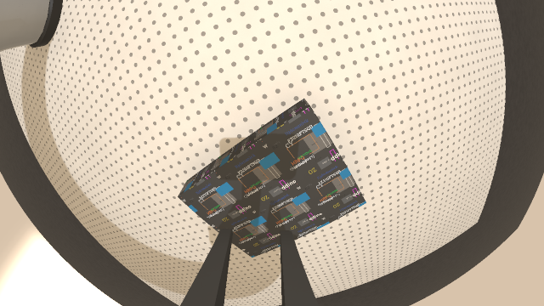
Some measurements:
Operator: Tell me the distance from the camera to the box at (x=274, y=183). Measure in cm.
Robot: Approx. 17.6 centimeters.
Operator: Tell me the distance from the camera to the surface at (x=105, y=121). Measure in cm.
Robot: Approx. 17.7 centimeters.
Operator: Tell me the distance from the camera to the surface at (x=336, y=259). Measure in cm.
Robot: Approx. 28.6 centimeters.
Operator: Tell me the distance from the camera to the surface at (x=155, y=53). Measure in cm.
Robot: Approx. 15.0 centimeters.
